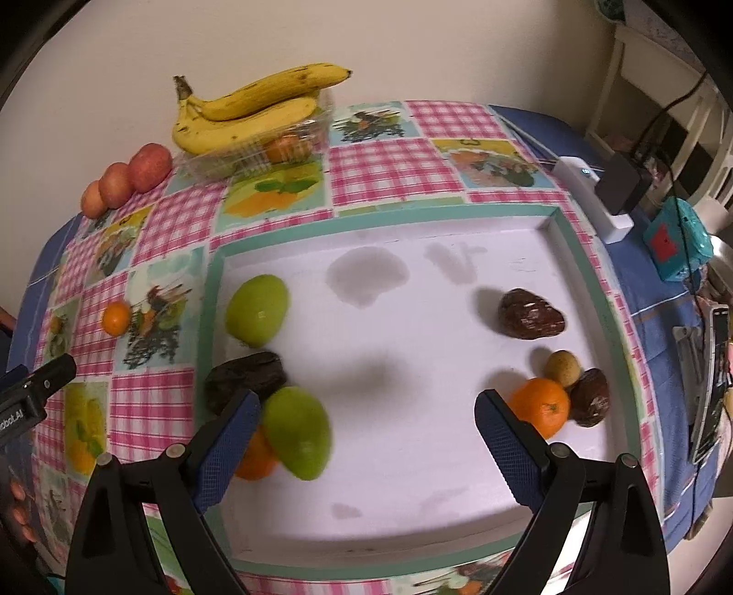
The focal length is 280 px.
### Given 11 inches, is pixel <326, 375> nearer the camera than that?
Yes

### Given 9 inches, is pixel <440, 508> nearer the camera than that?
Yes

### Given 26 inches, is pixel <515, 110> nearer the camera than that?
Yes

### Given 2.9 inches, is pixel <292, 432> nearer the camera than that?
No

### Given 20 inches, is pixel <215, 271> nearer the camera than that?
Yes

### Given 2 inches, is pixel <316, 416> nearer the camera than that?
No

